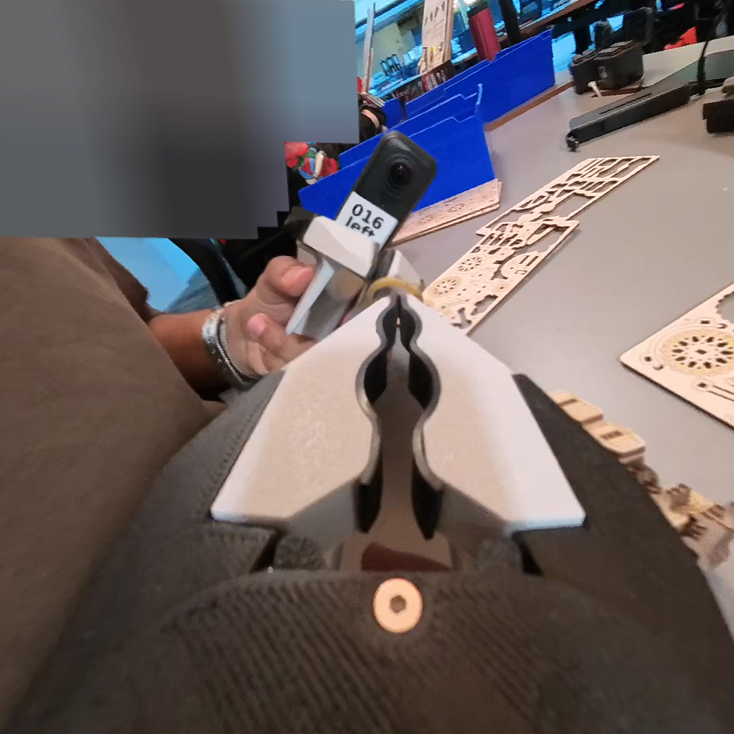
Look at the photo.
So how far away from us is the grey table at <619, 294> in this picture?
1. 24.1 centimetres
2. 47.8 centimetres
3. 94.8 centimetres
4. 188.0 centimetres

1. 24.1 centimetres

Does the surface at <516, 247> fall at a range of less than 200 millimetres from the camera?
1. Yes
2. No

2. No

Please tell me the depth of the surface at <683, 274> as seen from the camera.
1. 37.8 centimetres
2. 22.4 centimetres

2. 22.4 centimetres

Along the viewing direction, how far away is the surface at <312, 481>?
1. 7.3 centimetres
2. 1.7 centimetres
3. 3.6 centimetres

1. 7.3 centimetres

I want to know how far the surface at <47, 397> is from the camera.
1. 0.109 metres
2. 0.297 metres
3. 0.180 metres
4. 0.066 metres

3. 0.180 metres

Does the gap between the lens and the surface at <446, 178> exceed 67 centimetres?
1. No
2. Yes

1. No

